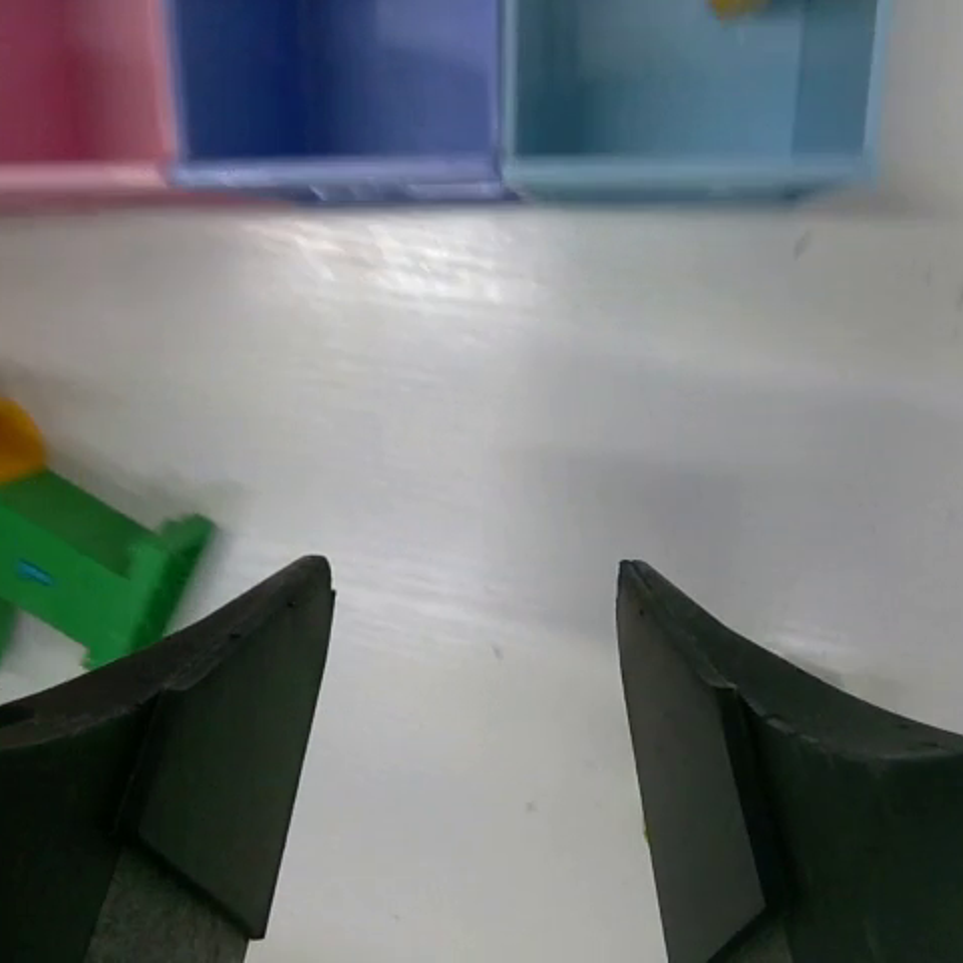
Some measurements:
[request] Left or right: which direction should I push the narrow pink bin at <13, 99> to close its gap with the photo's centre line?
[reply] Right.
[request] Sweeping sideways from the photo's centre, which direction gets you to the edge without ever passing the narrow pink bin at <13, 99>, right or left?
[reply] Right.
